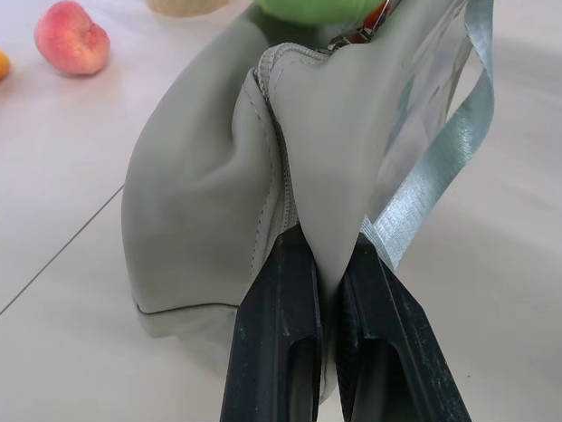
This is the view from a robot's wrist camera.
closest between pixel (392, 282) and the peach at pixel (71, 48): Pixel (392, 282)
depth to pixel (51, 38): 0.311 meters
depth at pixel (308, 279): 0.065 meters
